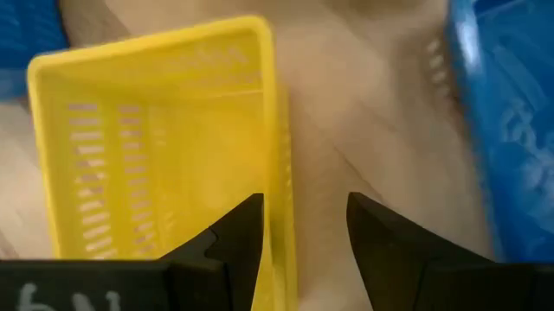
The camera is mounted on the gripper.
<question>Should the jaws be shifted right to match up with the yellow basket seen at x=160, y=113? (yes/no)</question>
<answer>No</answer>
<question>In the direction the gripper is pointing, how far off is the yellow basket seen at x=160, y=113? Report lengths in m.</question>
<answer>Close to 0.073m.</answer>
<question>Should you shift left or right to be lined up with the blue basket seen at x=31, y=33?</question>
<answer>Left!</answer>
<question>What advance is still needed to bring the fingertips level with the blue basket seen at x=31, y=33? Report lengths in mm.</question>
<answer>Close to 87mm.</answer>
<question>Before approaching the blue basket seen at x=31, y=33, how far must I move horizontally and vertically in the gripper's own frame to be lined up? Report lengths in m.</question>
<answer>Move 0.160m left and 0.067m up.</answer>
